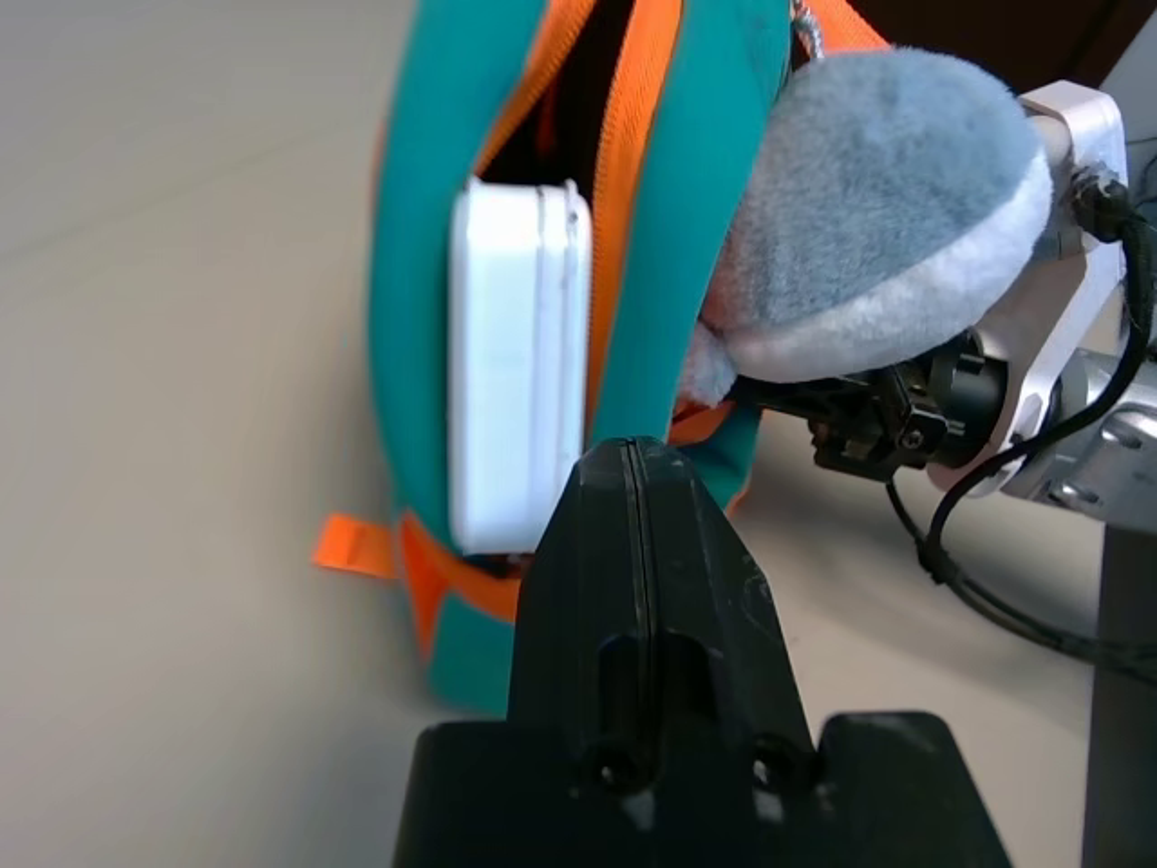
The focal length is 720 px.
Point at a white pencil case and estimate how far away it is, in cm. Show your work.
Position in the image: (516, 364)
Opposite edges: (509, 555), (522, 187)
Size in pixels = sqrt((522 - 509)^2 + (555 - 187)^2) = 368 px
Physical size: about 8.1 cm
Distance from the camera = focal length * physical size / size in pixels = 720 * 8.1 / 368 = 15.8 cm
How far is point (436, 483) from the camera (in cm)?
17.1
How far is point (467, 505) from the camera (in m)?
0.159
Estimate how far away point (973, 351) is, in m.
0.237
